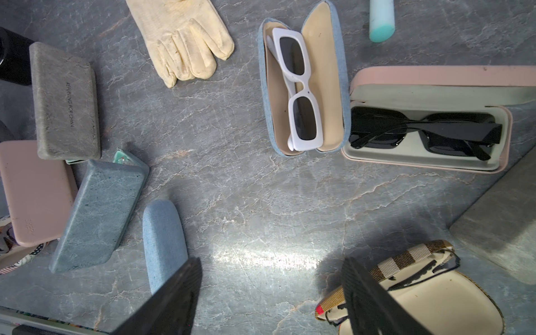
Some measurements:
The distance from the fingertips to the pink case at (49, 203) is forty-one centimetres.
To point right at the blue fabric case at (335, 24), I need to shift seven centimetres right and twelve centimetres up.
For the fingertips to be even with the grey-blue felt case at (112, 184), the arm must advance sixteen centimetres.
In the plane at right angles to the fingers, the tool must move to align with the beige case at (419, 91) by fourteen centimetres right and seven centimetres up.
